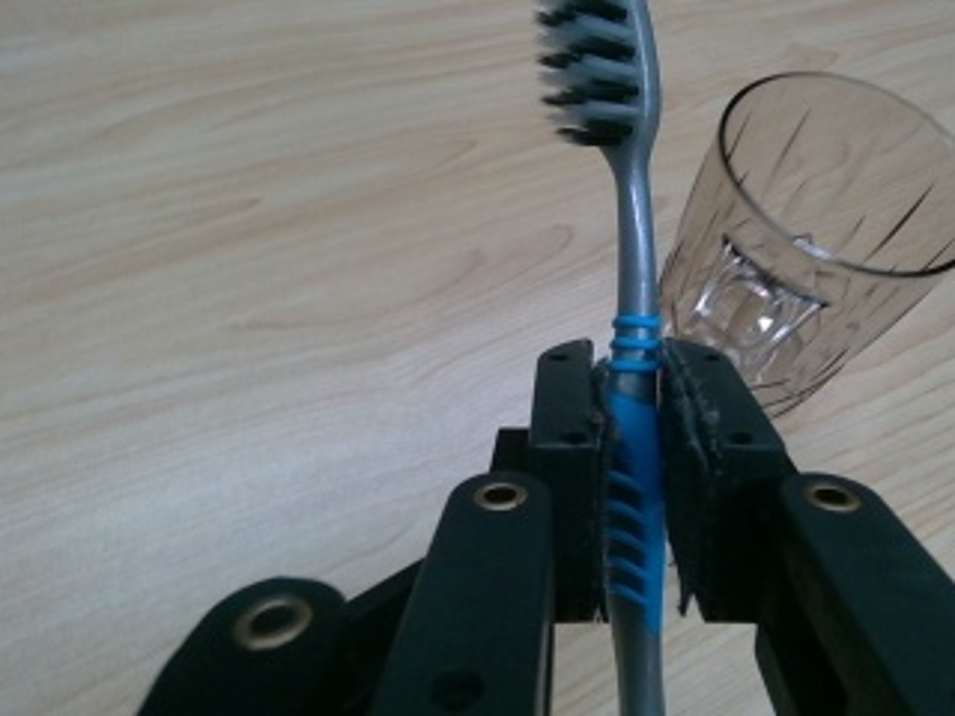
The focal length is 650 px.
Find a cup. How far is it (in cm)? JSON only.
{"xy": [834, 216], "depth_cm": 22.3}
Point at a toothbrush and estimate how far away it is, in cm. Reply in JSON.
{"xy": [601, 55], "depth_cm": 9.8}
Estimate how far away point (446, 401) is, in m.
0.23
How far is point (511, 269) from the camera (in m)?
0.27
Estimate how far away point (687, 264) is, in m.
0.20
